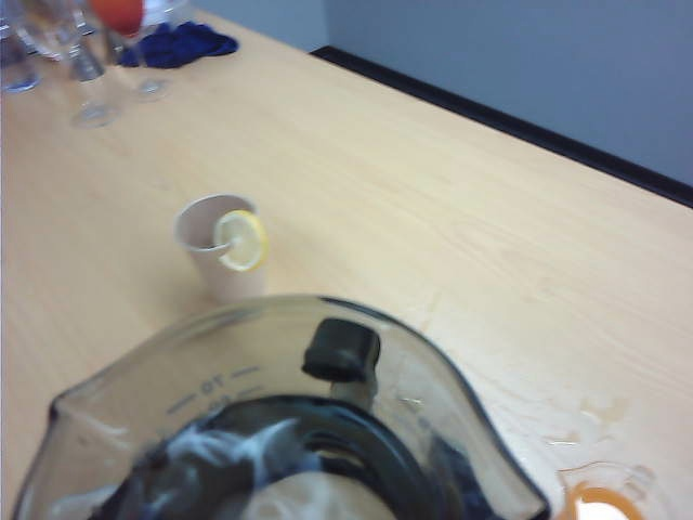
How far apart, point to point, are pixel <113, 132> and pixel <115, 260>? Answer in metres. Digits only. 0.292
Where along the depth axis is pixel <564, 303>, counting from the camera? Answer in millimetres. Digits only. 464
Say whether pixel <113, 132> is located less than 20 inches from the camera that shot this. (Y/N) N
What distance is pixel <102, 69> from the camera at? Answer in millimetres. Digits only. 881
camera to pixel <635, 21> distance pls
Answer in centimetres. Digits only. 143.3
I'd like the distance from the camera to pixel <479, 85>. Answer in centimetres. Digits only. 196.9
